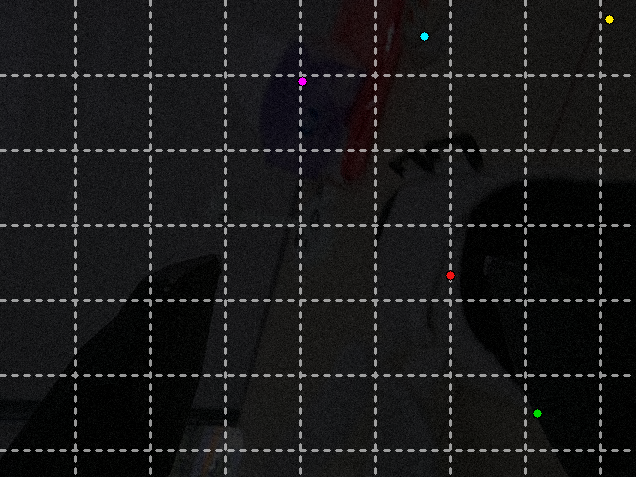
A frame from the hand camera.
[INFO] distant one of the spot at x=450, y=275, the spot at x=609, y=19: the spot at x=609, y=19
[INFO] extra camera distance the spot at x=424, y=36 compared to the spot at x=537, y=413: 235 millimeters
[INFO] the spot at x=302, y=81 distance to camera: 362 millimeters
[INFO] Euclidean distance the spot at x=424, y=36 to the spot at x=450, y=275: 249 millimeters
